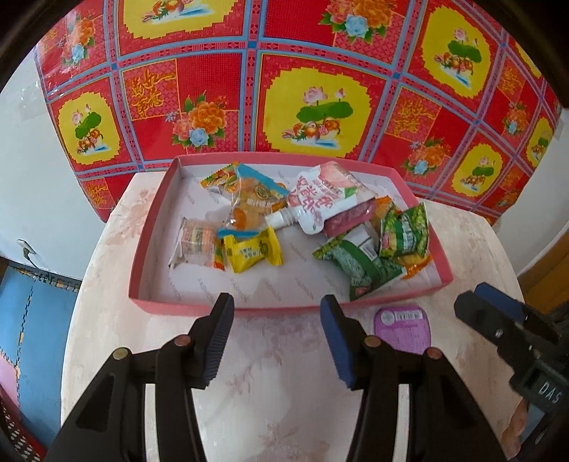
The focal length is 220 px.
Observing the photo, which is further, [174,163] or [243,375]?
[174,163]

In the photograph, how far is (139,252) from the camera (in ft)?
0.475

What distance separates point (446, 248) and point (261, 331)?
0.838ft

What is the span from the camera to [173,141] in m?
0.216

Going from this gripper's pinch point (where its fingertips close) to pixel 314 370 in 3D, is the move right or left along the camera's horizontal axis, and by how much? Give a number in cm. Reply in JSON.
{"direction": "right", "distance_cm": 2.8}

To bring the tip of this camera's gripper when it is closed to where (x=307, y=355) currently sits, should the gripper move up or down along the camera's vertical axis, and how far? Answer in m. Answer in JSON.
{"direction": "down", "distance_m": 0.049}

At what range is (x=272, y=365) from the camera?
13.7 centimetres

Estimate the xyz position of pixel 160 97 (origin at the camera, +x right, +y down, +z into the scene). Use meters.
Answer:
(-0.121, -0.151, 0.167)

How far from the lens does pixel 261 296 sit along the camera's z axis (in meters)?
0.167

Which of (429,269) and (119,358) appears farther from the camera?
(429,269)

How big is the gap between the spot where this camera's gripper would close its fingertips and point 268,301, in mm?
37

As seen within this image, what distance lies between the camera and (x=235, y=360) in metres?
0.136

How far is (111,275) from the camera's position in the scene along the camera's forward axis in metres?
0.155

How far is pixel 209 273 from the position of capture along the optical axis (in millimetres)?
173

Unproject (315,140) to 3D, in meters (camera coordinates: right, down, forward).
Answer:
(0.045, -0.116, 0.227)

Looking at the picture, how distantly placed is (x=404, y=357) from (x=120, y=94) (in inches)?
12.34

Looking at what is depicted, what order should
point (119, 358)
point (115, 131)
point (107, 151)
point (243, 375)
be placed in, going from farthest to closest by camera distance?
point (107, 151), point (115, 131), point (243, 375), point (119, 358)

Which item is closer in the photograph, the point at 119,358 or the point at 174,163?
the point at 119,358

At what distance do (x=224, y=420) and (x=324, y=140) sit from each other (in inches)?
11.06

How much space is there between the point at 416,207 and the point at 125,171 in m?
0.355

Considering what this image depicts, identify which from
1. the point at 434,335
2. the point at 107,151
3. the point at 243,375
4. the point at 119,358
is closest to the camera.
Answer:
the point at 119,358

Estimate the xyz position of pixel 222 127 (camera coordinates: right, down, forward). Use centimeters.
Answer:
(-5.8, -12.6, 20.8)

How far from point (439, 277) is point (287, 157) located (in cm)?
21.3

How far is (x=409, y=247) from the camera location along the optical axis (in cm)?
15.9

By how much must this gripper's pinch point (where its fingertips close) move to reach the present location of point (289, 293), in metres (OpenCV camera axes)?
(0.011, 0.006, 0.040)

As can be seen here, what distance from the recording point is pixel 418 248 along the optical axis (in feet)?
0.547

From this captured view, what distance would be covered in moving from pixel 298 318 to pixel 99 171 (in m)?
0.328
